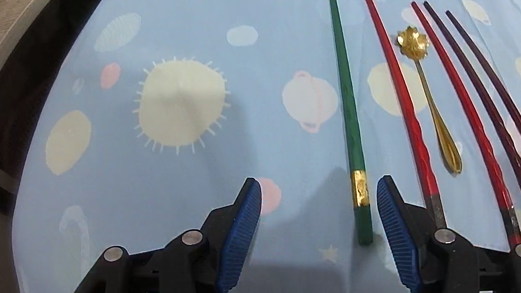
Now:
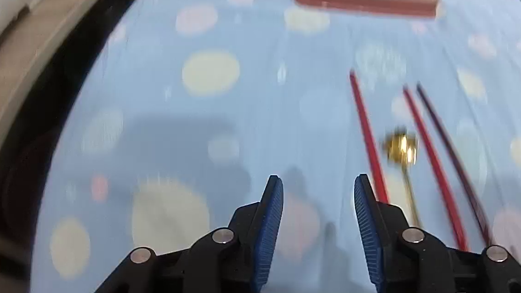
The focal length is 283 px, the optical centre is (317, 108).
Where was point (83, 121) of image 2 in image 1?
[98, 28]
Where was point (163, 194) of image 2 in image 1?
[177, 75]
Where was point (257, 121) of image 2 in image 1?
[276, 15]
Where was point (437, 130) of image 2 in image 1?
[445, 38]
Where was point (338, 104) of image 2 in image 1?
[352, 8]
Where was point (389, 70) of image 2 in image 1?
out of view
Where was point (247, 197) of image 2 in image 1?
[265, 74]
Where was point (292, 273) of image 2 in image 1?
[310, 145]
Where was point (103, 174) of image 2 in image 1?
[115, 66]
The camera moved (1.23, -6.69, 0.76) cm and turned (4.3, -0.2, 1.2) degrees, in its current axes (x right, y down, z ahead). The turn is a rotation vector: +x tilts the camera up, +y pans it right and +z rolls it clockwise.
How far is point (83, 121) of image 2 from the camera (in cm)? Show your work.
In image 1: (98, 28)
Lens distortion: too large to triangulate
Estimated depth ≈ 19.2 cm
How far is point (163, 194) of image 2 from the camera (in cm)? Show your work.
In image 1: (177, 75)
Lens distortion: too large to triangulate
Estimated depth ≈ 16.8 cm
